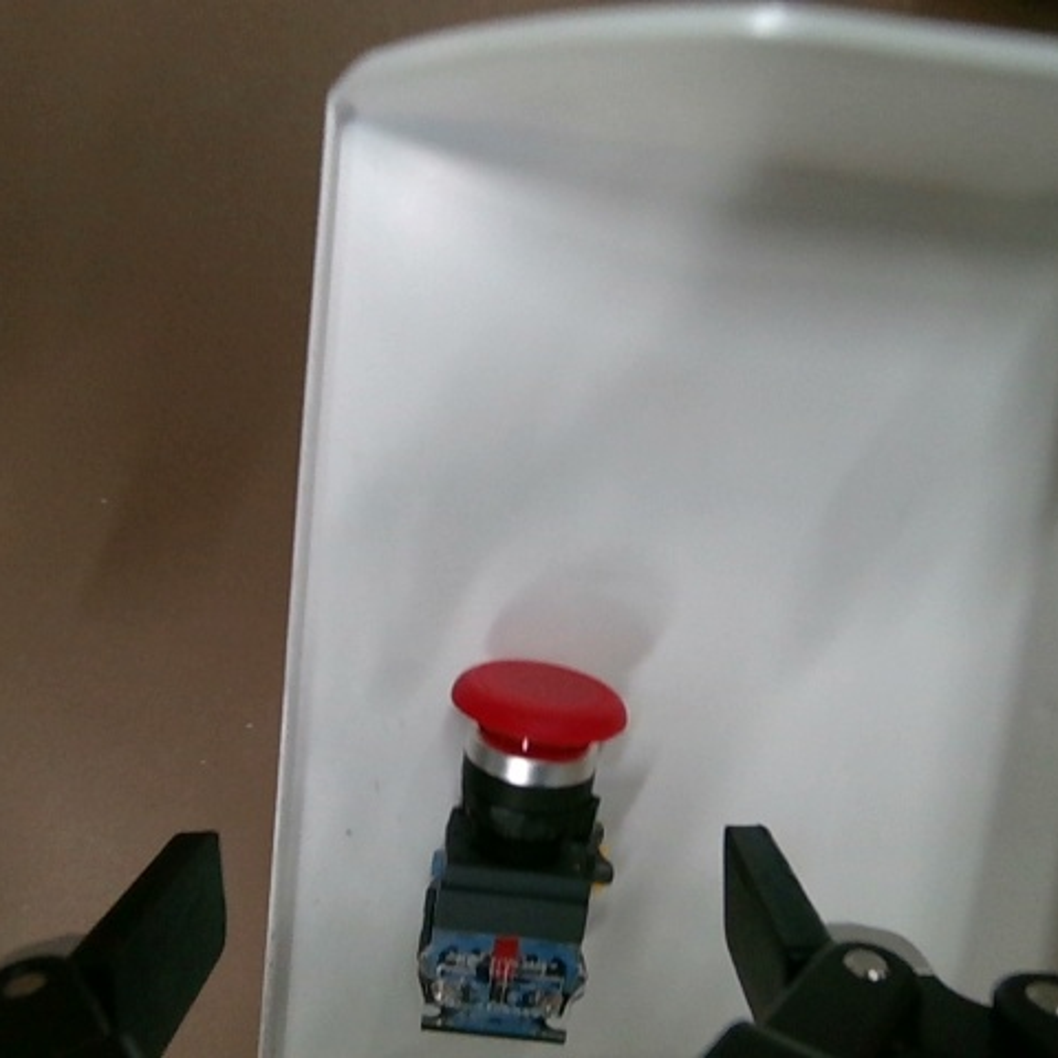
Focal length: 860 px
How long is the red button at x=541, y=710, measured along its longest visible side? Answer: about 3.8 cm
